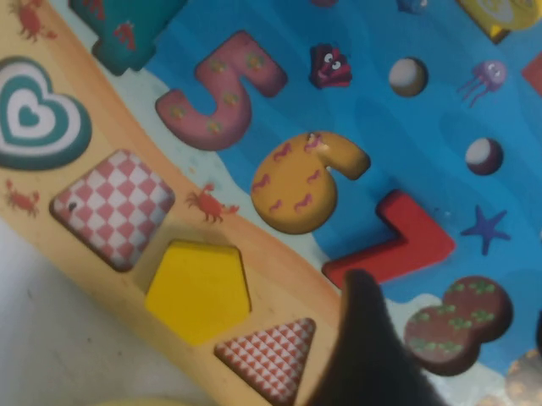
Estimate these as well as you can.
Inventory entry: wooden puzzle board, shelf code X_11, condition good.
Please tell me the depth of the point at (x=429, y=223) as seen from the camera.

6.6 inches

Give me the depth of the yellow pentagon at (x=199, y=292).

6.8 inches

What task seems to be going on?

The gripper seems to be working with a children's puzzle board of numbers and shapes.

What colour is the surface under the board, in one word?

White

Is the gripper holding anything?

No, the dark, blurry gripper at the bottom doesn't appear to be holding anything.

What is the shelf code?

The shelf code is X_11.

